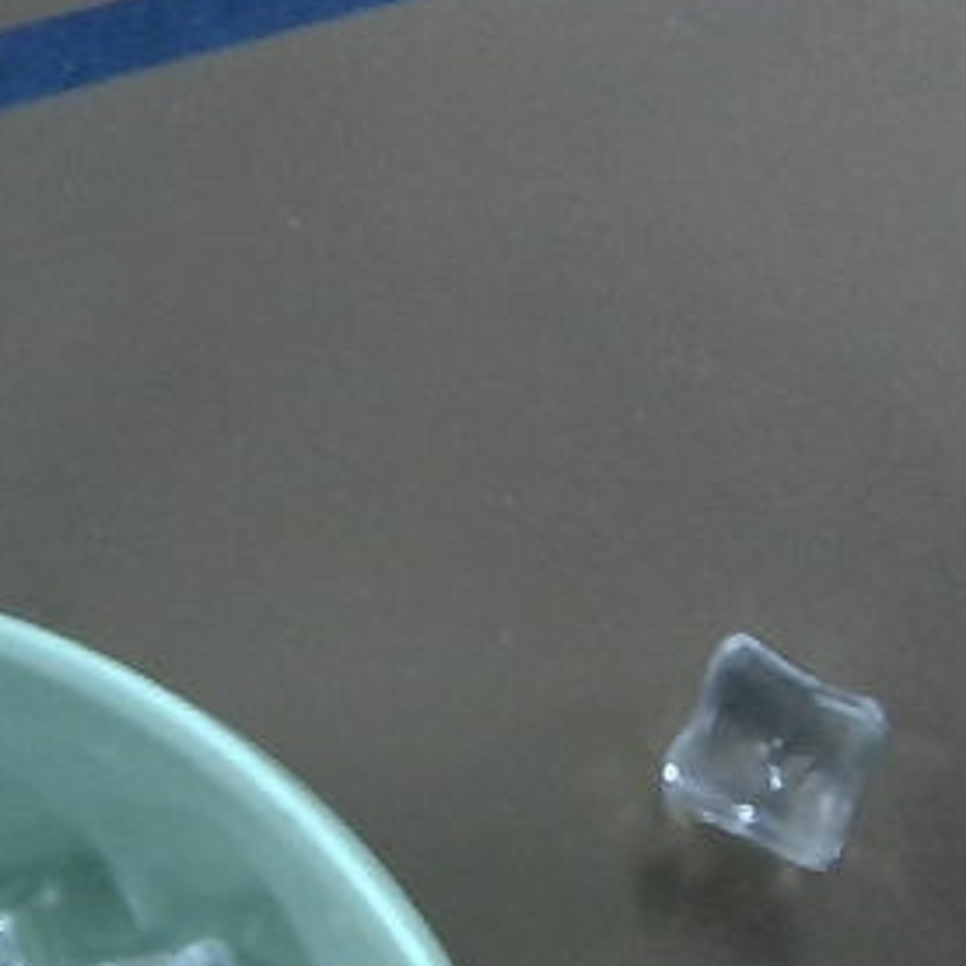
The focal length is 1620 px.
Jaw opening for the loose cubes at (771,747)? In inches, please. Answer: 0.8 in.
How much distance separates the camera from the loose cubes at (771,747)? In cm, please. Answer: 17.8 cm.
